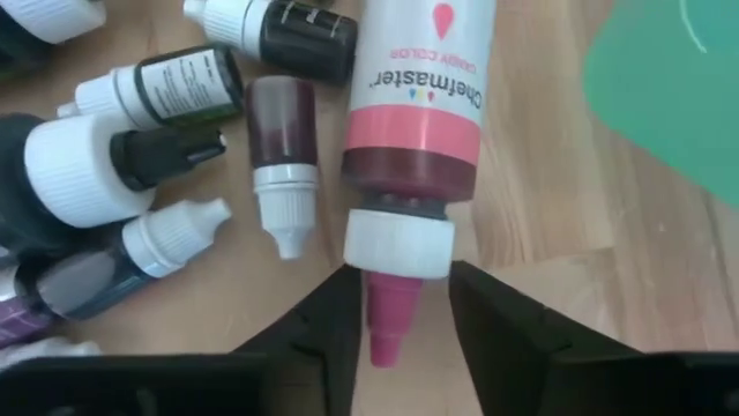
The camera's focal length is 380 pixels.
point (455, 52) distance to camera (cm): 8.5
less depth (point (188, 179) vs point (500, 393)): point (500, 393)
point (330, 346) observed depth (cm): 6.3
